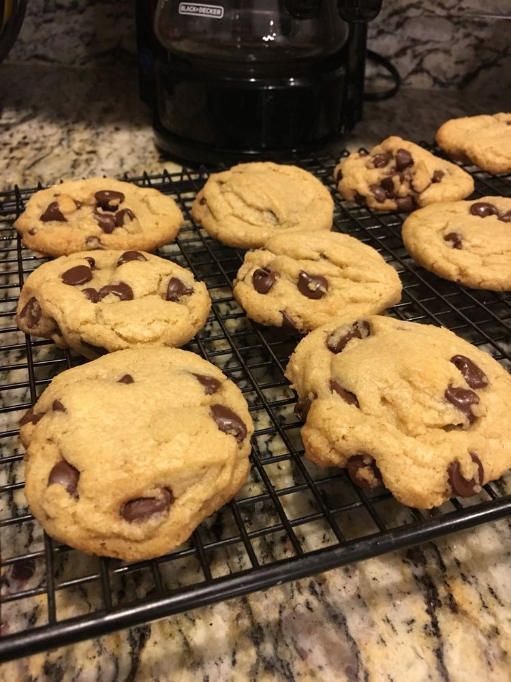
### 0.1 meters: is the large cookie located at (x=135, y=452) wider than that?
no

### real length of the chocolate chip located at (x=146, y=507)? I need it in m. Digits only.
0.017

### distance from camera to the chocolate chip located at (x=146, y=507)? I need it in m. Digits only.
0.249

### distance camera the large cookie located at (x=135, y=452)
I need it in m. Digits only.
0.255

